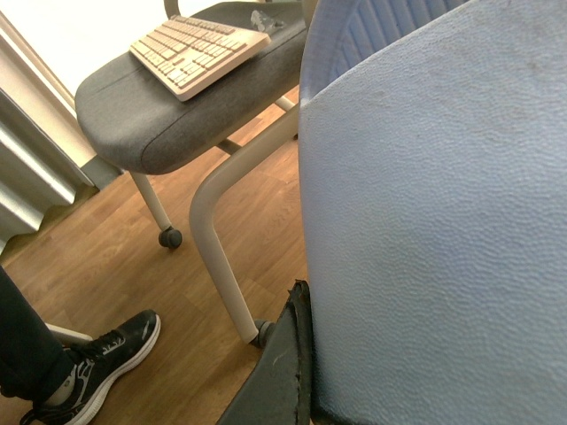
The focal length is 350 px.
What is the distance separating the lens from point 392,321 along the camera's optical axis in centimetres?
6.5

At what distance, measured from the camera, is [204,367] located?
69.4 centimetres

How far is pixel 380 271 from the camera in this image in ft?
0.219

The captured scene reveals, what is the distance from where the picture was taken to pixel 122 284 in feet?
3.065

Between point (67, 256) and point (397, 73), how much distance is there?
4.288ft

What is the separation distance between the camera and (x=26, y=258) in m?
1.240

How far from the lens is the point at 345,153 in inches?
2.81

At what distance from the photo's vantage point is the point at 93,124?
1.692 ft

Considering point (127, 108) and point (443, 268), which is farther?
point (127, 108)

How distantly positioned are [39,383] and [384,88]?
2.539ft

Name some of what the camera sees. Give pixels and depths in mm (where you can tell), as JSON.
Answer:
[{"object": "keyboard", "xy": [196, 53]}, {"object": "grey-seated chair", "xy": [151, 116], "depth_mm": 445}]

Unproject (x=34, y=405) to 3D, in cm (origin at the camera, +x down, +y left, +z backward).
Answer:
(33.9, 44.6, -63.1)

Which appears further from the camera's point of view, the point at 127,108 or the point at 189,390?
the point at 189,390

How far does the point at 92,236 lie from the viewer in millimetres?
1171

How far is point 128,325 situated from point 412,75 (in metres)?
0.807

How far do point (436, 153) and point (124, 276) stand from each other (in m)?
1.019

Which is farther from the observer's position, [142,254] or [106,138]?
[142,254]

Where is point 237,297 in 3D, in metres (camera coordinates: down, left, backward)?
(0.128, 0.072, -0.561)
